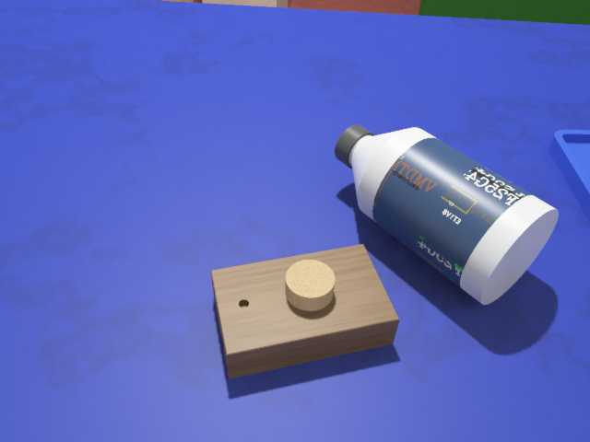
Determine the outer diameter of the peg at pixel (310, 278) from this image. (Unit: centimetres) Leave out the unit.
3

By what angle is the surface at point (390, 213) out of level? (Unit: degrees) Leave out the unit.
86

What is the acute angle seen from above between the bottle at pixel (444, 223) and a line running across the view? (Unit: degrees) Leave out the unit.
51

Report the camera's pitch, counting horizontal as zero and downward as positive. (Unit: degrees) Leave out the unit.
44

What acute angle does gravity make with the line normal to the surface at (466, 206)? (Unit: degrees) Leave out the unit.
35

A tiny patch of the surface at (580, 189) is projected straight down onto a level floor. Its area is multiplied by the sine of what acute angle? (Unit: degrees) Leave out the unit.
1

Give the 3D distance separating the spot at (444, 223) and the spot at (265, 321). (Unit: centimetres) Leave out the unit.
12

